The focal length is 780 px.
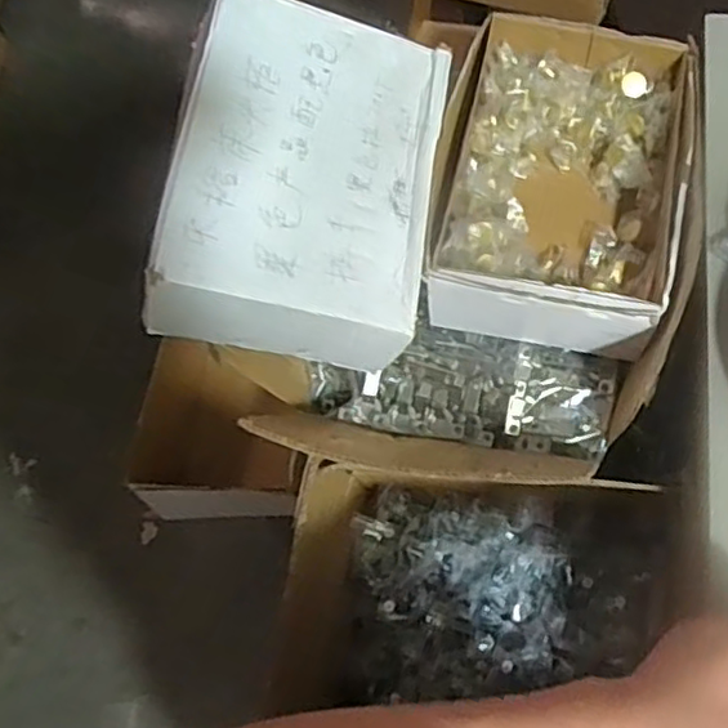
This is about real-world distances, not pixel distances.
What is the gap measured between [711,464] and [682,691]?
0.189m

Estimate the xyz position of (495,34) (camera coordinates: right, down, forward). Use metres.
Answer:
(0.127, -0.306, 0.693)

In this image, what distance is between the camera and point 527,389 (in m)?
0.689

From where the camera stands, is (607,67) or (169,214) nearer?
(169,214)

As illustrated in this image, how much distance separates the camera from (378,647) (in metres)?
0.747

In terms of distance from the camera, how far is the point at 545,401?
69.0 cm

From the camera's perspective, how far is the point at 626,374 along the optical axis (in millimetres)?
665

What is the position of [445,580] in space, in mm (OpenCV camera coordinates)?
(90, 212, 775)

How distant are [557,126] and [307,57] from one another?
9.63 inches

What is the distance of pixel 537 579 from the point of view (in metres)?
0.747

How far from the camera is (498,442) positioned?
69.9 cm

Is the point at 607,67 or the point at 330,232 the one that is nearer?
the point at 330,232

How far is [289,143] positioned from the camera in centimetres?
62.6

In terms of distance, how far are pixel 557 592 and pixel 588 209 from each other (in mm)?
368

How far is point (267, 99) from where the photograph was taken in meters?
0.632

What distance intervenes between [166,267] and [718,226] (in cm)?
42.0

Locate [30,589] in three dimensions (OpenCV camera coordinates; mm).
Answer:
(-547, 383, 1505)

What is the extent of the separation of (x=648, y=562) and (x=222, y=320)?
455mm

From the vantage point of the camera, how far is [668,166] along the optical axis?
662mm

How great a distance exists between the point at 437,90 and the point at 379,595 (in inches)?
18.53
